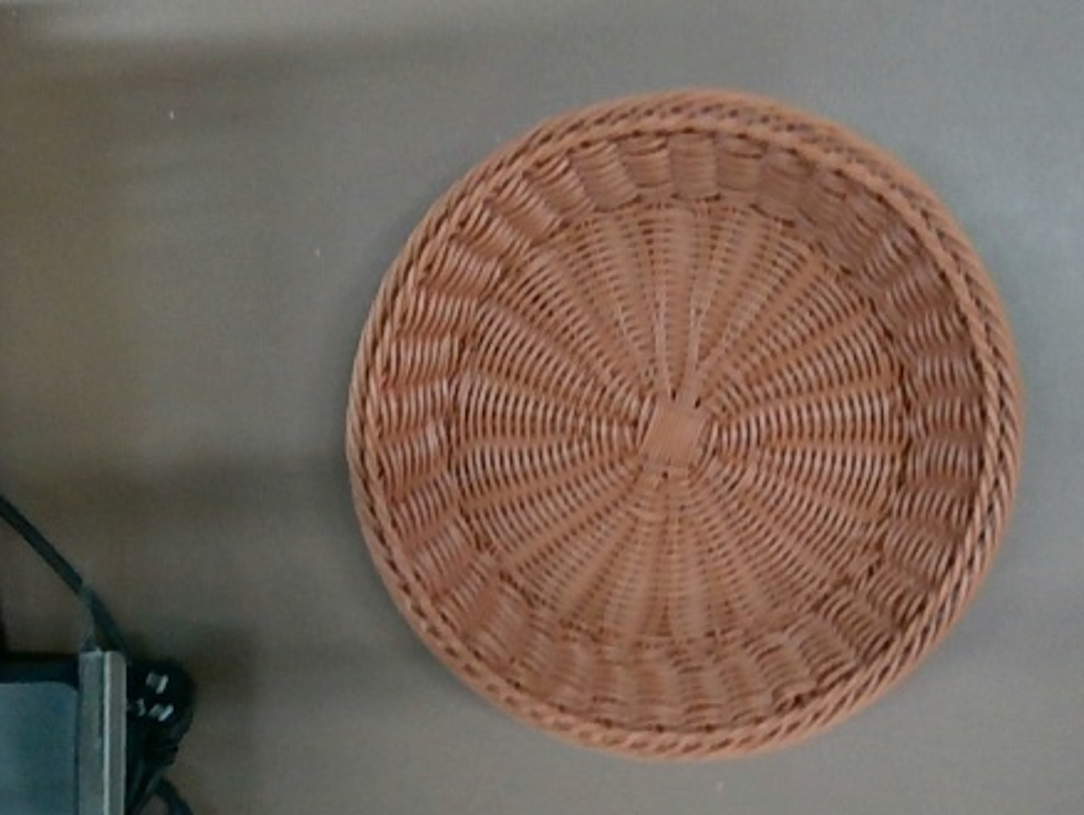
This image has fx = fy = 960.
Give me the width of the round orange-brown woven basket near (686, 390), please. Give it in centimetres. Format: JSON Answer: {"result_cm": 29}
